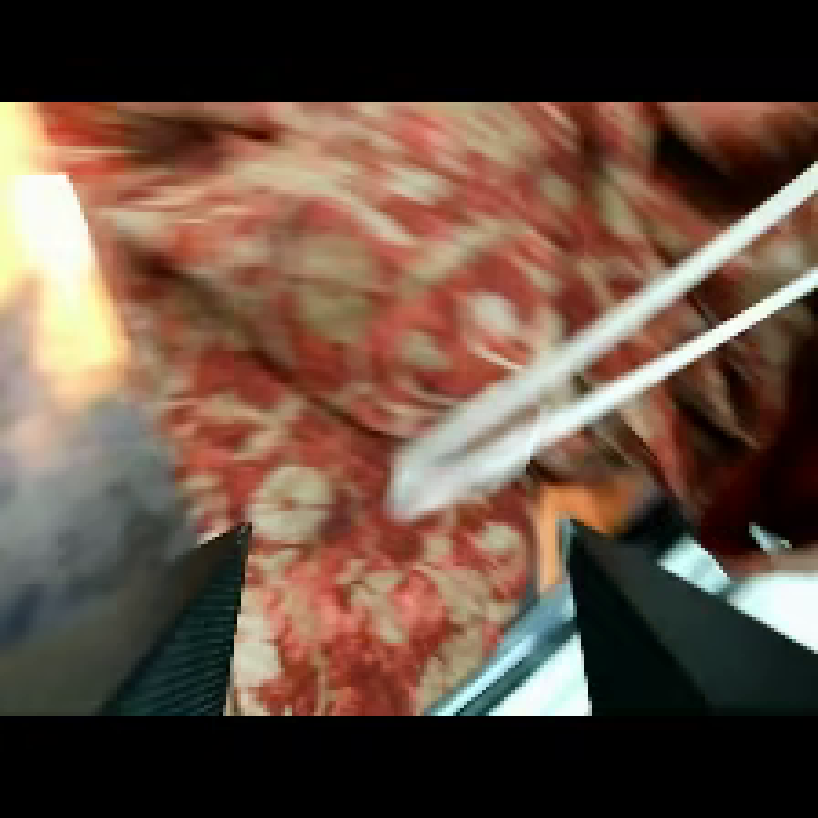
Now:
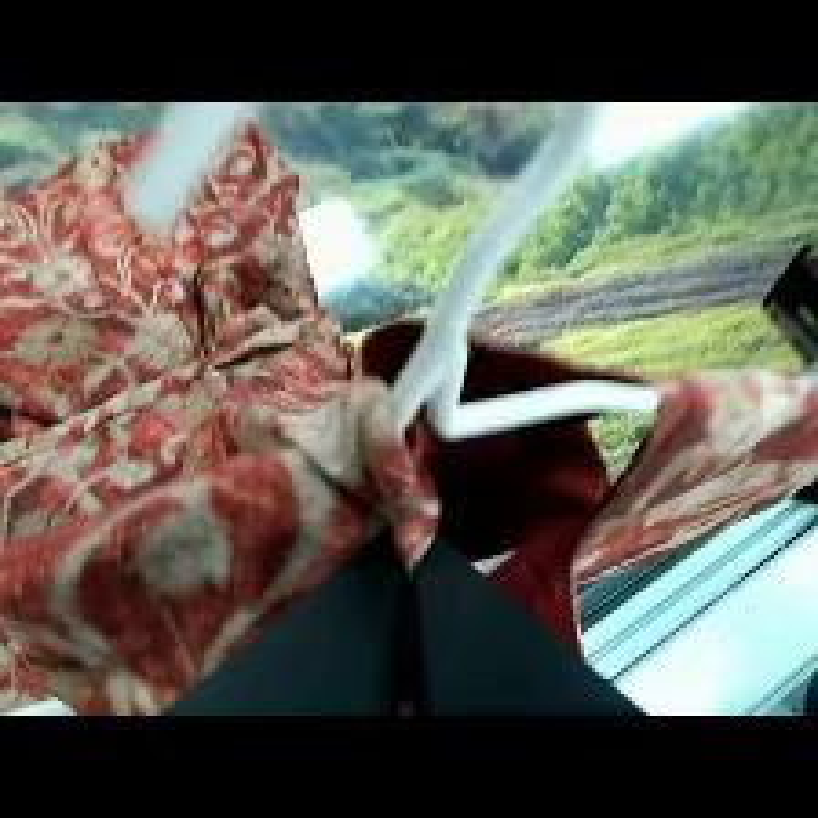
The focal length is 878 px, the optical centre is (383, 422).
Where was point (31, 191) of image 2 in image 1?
out of view
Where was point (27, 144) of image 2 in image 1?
out of view
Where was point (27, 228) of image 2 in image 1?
out of view
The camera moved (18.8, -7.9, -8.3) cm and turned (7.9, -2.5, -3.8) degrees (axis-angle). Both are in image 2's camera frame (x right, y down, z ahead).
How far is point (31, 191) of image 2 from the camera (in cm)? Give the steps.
Match in image 1: out of view, so can't triangulate
Depth ≈ 60.8 cm
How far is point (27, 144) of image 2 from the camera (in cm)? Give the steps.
Match in image 1: out of view, so can't triangulate
Depth ≈ 61.4 cm
